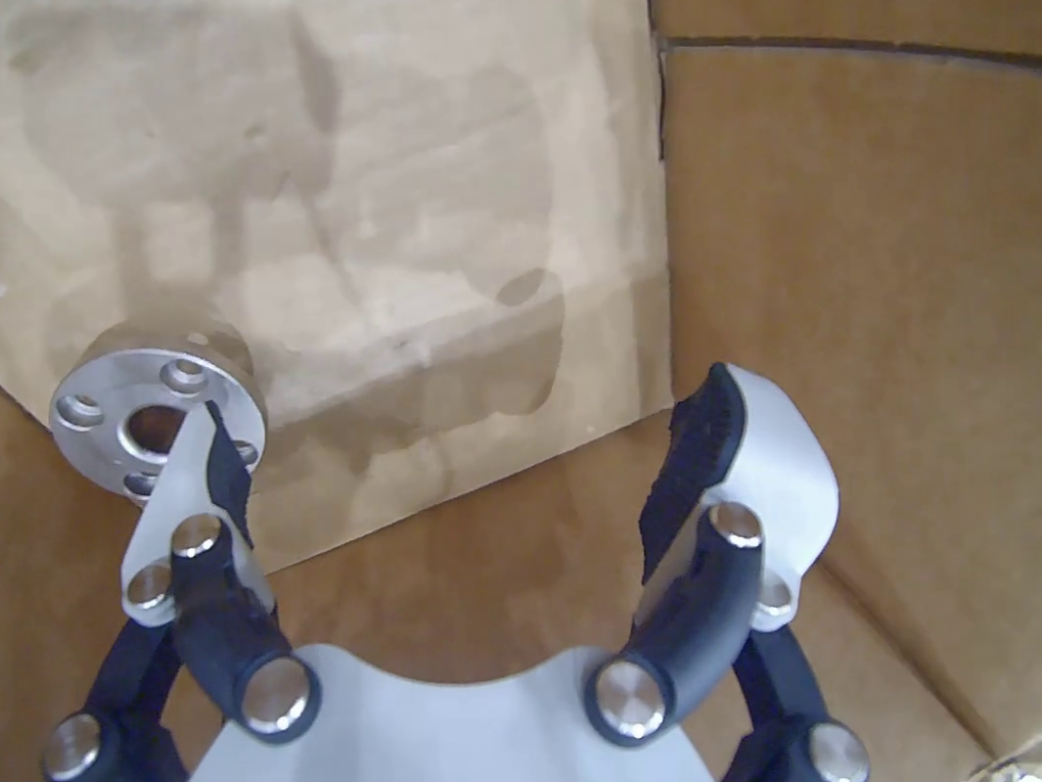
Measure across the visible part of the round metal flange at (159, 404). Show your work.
Actual size ≈ 5.9 cm
Opposite edges: (54, 436), (253, 377)
Size in pixels = √((253 - 54)² + (436 - 377)²) = 208 px
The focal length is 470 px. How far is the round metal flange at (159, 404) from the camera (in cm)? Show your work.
Depth = focal length · actual size / size in pixels = 470 · 5.9 / 208 = 13.3 cm
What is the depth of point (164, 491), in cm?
9.1
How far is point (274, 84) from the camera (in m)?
0.11
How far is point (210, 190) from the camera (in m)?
0.12
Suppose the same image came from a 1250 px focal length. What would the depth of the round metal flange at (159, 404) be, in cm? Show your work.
Depth = focal length · actual size / size in pixels = 1250 · 5.9 / 208 = 35.5 cm
